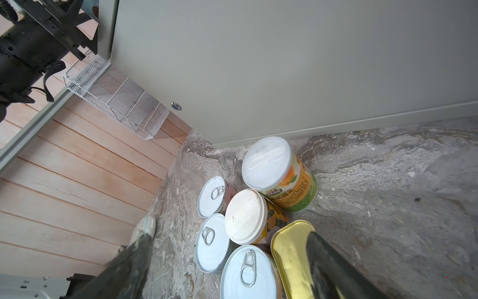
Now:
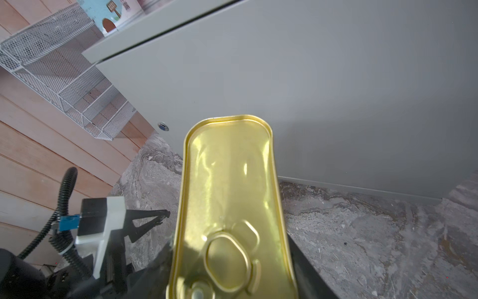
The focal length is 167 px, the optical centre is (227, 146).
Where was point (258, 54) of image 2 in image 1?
out of view
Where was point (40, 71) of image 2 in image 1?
[99, 93]
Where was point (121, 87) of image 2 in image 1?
[133, 75]
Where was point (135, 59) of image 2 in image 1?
[123, 36]
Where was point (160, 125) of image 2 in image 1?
[173, 105]
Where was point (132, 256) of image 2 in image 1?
[170, 235]
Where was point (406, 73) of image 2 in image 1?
out of view
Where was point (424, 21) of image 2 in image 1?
out of view
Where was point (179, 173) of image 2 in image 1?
[209, 157]
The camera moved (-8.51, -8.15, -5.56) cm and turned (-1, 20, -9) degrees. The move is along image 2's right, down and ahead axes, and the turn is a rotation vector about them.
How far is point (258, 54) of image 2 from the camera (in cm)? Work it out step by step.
Match in image 1: out of view, so can't triangulate
Depth ~ 18.3 cm
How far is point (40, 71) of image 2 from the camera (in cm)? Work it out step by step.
Match in image 1: (99, 93)
Lens distortion: small
Without the rotation = (99, 93) rotated by (1, -20, 9) degrees = (-18, 30)
Shift in x = -18 - 40 = -58 px
Pixels from centre = -18 - 227 = -245 px
Depth = (focal length * move right - pixels from centre * move ahead) / shift = (167 * (-8.51) - (-245) * (-5.56)) / (-58) = (-1421.17 - 1362.2) / (-58) = -2783.37 / (-58) = 48.0 cm
